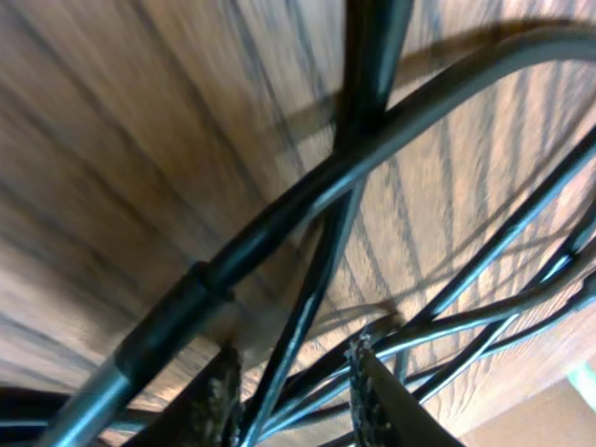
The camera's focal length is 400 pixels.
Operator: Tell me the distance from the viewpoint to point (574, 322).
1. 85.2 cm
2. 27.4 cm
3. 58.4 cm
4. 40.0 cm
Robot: 2
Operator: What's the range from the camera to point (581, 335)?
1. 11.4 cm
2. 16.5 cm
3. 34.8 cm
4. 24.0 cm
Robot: 3
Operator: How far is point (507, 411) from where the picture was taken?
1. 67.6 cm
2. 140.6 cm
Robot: 1
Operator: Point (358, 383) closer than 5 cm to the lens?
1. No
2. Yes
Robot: 1
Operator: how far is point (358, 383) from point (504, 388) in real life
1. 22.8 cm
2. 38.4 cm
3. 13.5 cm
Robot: 2
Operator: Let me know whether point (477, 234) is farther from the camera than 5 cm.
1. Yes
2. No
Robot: 1
